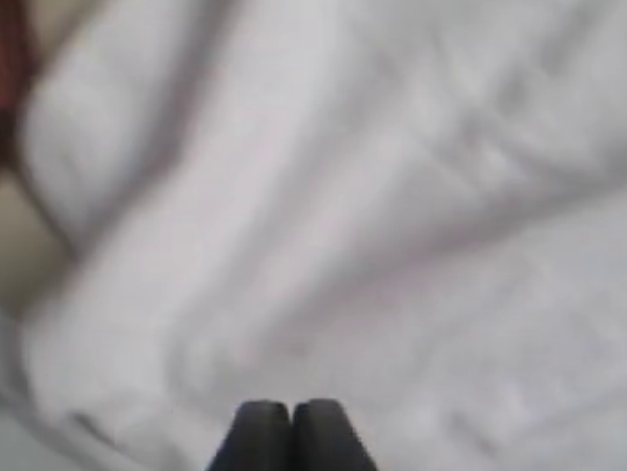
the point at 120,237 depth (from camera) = 242 millimeters
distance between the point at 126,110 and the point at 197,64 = 24 millimeters
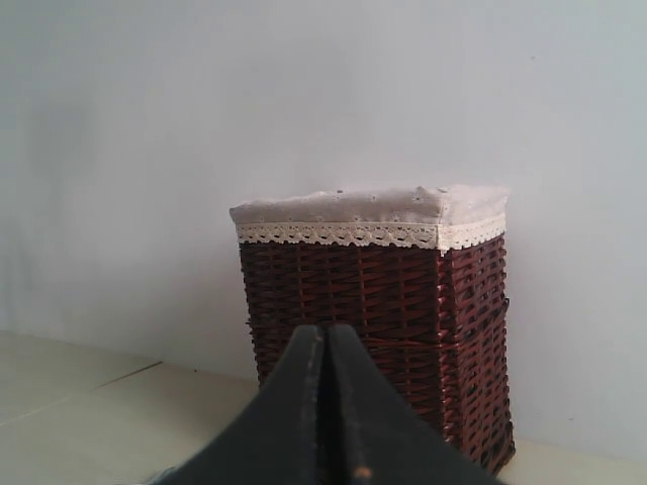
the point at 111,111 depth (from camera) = 1114 millimeters
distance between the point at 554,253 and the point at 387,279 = 258 millimeters
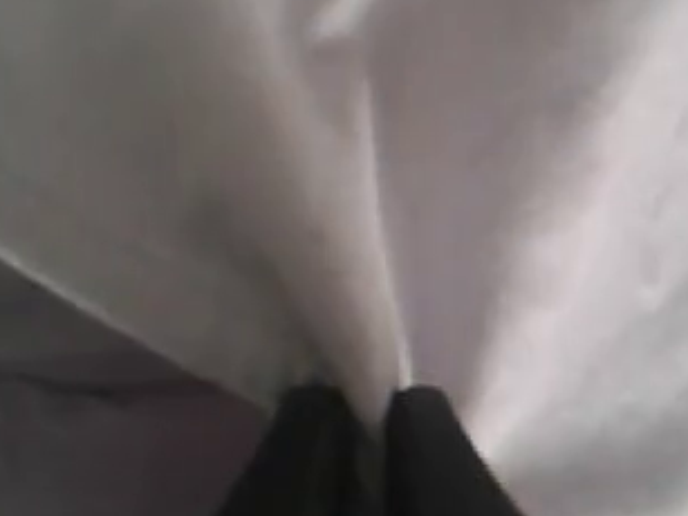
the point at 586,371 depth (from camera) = 229 millimeters
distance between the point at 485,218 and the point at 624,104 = 36 millimeters
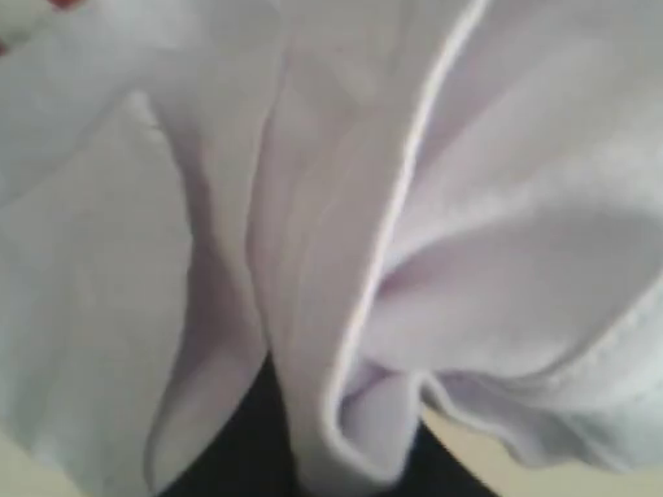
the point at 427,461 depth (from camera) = 80 millimeters
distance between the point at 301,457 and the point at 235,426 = 12 millimeters
